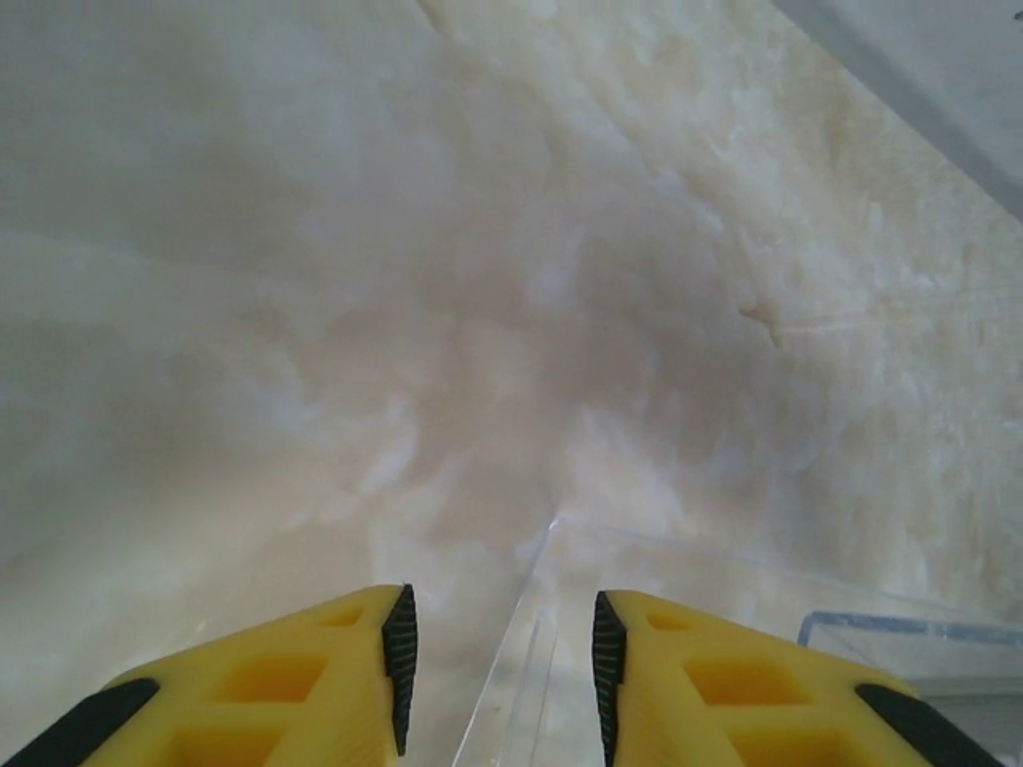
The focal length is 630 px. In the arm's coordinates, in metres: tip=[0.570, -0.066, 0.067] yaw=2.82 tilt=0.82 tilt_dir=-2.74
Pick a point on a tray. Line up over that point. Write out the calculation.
Tray: pixel (528, 623)
Where the gripper would land: (365, 562)
Offset right in the picture ≈ 0.045 m
Offset up in the picture ≈ -0.021 m
Picture right, in the arm's axes = (cos(yaw), sin(yaw)) = (cos(2.82), sin(2.82)) = (-0.949, 0.316)
Picture up, in the arm's axes = (-sin(yaw), cos(yaw)) = (-0.316, -0.949)
Move = offset right × picture right + offset up × picture up = 0.045 × (-0.949, 0.316) + (-0.021) × (-0.316, -0.949) = (-0.036, 0.034) m
New position = tip + move = (0.570, -0.066) + (-0.036, 0.034) = (0.534, -0.032) m
Length of the move = √((-0.036)² + 0.034²) = 0.050 m
Already lined up (within 0.02 m)? 0.050 ≥ 0.02, so no
